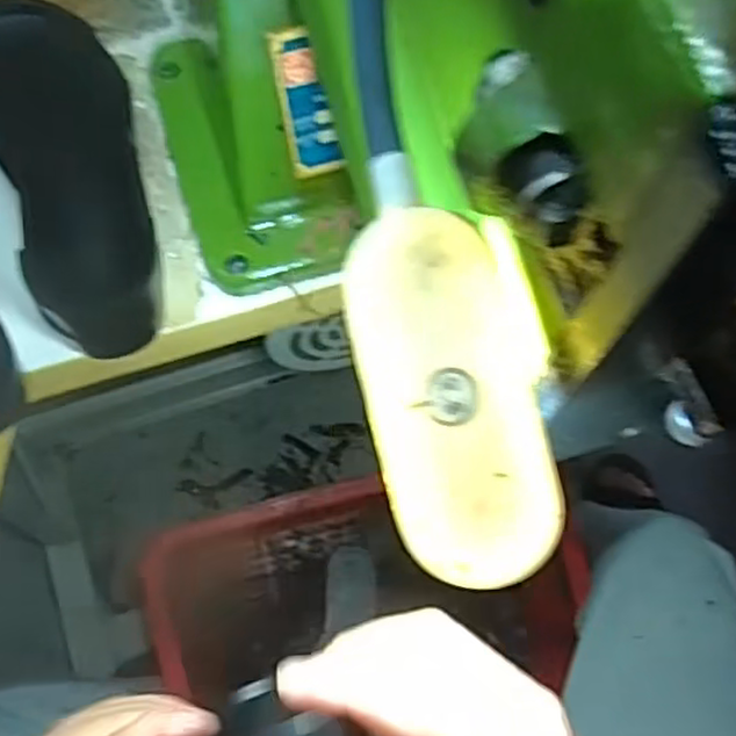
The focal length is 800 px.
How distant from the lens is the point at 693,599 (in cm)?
61.2

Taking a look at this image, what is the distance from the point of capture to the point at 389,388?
170mm

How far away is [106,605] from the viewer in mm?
1026

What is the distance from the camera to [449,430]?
6.65 inches

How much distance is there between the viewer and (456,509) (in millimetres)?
168

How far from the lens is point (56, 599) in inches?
39.46

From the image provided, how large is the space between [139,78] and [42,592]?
720mm

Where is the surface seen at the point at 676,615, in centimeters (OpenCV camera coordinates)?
(23.6, 19.6, 60.8)

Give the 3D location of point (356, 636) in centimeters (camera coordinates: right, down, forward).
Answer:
(-0.4, 8.6, 24.1)

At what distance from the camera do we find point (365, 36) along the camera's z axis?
0.177m

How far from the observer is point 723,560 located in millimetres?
639

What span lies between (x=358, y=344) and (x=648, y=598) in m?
0.539

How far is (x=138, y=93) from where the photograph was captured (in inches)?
21.14

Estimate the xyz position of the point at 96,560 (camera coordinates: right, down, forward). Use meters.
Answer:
(-0.363, 0.264, 1.023)
